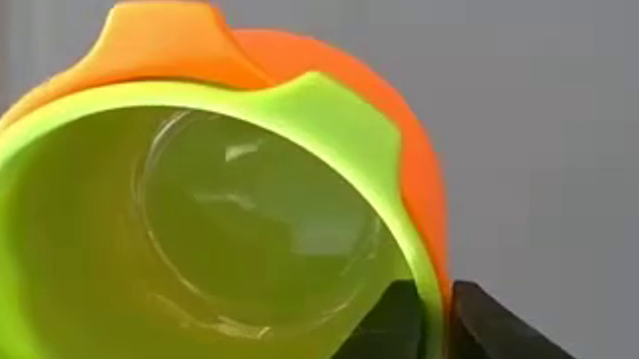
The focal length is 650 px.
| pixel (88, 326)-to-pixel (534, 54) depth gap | 10.4cm. |
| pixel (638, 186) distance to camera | 23.0cm. |
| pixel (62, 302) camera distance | 12.8cm. |
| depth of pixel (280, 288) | 14.0cm. |
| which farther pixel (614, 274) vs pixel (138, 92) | Pixel (614, 274). |
